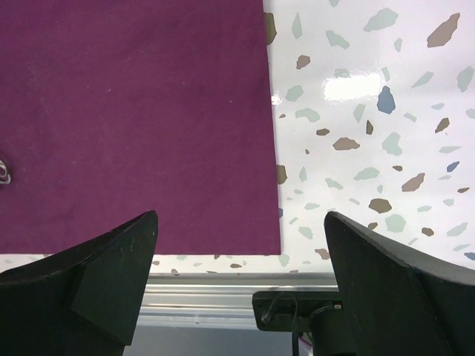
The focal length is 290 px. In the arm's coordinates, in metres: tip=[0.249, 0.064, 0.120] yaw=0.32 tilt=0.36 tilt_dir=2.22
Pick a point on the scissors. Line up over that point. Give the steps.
Scissors: pixel (5, 178)
Spot straight below the gripper: (258, 137)
Gap right in the picture ~ -0.262 m
Gap up in the picture ~ -0.057 m
Picture right, in the arm's axes = (cos(yaw), sin(yaw)) = (cos(0.32), sin(0.32)) = (0.949, 0.315)
Picture up, in the arm's axes = (-sin(yaw), cos(yaw)) = (-0.315, 0.949)
Move = gap right * picture right + gap up * picture up = -0.262 * (0.949, 0.315) + (-0.057) * (-0.315, 0.949) = (-0.231, -0.137) m
Target = tip + move = (0.249, 0.064) + (-0.231, -0.137) = (0.018, -0.073) m
Length of the move = sqrt((-0.231)**2 + (-0.137)**2) = 0.269 m
Lined up before the move (within 0.02 m)? 0.269 >= 0.02, so no
